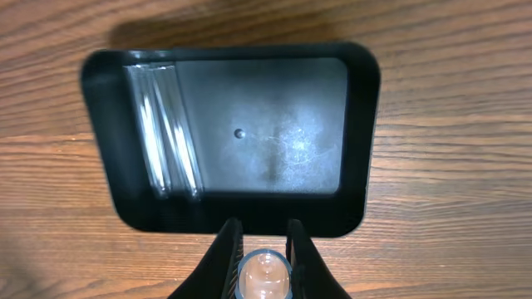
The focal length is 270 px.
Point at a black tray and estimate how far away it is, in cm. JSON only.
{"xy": [314, 195], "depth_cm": 22.6}
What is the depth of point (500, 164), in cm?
20.8
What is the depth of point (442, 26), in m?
0.178
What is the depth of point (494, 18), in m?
0.174
